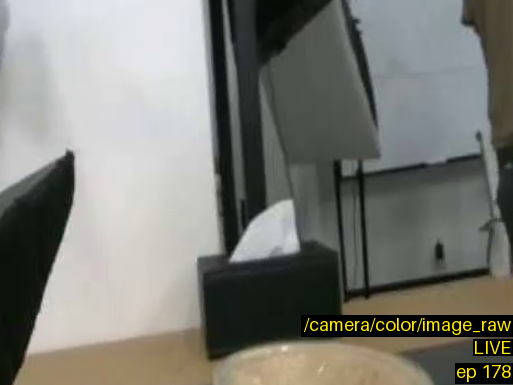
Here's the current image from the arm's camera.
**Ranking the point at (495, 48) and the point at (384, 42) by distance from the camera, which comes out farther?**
point at (384, 42)

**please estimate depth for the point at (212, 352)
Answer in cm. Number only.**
75

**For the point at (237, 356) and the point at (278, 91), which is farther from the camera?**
point at (278, 91)

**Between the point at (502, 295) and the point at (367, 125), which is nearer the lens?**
point at (502, 295)

